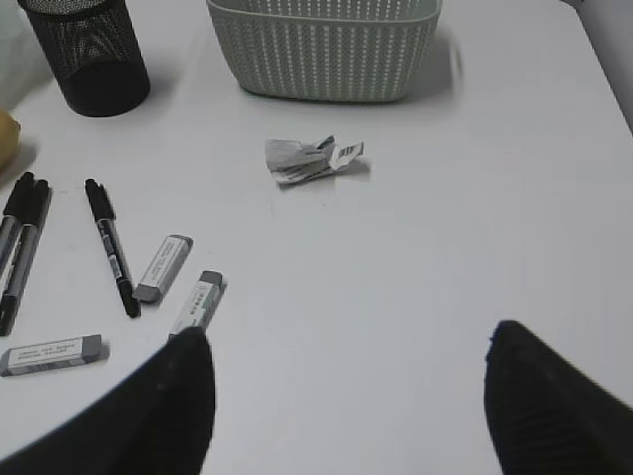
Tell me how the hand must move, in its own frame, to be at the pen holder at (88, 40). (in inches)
Left: 8.0 inches, up: 1.6 inches, forward: 15.1 inches.
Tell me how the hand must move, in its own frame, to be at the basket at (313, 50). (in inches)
Left: 1.0 inches, up: 1.3 inches, forward: 15.4 inches.
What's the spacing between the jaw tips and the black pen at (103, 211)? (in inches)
Around 14.1 inches.
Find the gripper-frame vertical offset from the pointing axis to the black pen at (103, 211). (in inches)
Down: 2.8 inches.
